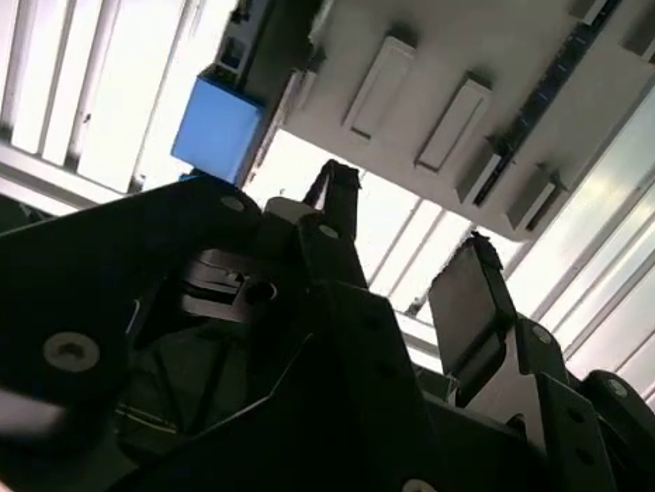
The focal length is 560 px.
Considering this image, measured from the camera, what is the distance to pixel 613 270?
1.174 feet

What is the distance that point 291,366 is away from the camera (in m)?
0.090

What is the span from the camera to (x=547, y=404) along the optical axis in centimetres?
9.0

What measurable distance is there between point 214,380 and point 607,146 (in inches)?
45.59

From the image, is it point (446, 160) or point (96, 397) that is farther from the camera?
point (446, 160)

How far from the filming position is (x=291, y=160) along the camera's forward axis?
0.340 meters

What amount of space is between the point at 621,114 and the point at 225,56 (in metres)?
0.242

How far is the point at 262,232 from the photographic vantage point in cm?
11.6

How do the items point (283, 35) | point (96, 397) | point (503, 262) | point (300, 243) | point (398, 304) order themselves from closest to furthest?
point (96, 397)
point (300, 243)
point (283, 35)
point (503, 262)
point (398, 304)

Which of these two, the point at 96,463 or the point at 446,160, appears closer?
the point at 96,463

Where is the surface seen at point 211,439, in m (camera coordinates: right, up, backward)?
(-0.014, -0.024, -0.069)

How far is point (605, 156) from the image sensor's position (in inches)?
12.63

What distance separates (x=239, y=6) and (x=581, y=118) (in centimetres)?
22.3

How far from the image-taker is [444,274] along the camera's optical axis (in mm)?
154

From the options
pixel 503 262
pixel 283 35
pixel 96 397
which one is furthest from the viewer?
pixel 503 262

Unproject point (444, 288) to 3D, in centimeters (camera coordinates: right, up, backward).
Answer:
(3.2, -1.2, -15.1)

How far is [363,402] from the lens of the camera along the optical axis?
2.81 inches

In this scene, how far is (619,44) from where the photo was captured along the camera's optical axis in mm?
282

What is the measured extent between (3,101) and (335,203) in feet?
0.948

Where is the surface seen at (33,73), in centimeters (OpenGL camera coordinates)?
(-16.5, 9.7, -32.7)

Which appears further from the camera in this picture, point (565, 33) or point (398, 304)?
point (398, 304)

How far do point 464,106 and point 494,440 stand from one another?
0.243 m

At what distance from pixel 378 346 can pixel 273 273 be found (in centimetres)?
3.4
